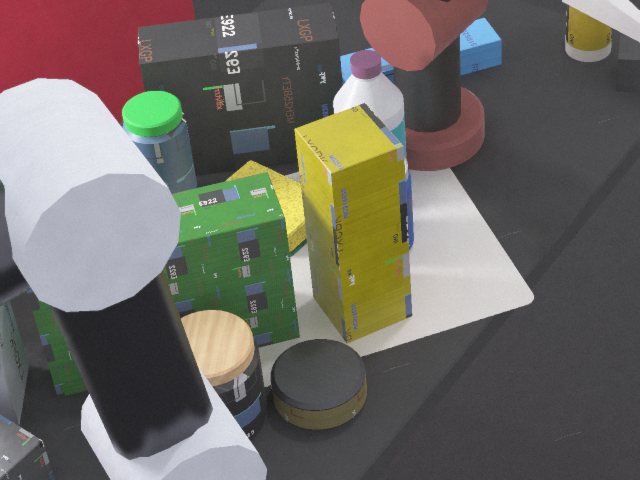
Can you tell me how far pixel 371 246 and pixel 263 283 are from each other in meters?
0.104

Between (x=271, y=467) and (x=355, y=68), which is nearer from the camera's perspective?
(x=271, y=467)

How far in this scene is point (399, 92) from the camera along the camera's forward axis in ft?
4.962

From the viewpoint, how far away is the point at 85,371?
3.542ft

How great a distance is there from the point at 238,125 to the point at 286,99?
5.8 centimetres

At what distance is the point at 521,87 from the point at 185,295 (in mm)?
522

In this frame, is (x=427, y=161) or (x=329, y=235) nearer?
(x=329, y=235)

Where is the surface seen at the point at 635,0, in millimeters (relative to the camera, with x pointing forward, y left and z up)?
(3261, -667, 507)

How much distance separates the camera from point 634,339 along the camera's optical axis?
8.394 feet

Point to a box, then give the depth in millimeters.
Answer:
(246, 81), 1557 millimeters

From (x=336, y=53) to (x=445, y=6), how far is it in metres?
0.124

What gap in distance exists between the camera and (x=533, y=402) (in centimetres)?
247.6

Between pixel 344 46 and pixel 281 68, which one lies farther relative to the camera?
pixel 344 46

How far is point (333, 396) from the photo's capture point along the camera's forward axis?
53.01 inches

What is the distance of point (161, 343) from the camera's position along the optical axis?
3.494 ft

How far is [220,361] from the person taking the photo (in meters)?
1.305

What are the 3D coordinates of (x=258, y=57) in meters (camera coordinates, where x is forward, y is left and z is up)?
(1.538, 0.061, 0.182)

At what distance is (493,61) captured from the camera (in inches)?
68.01
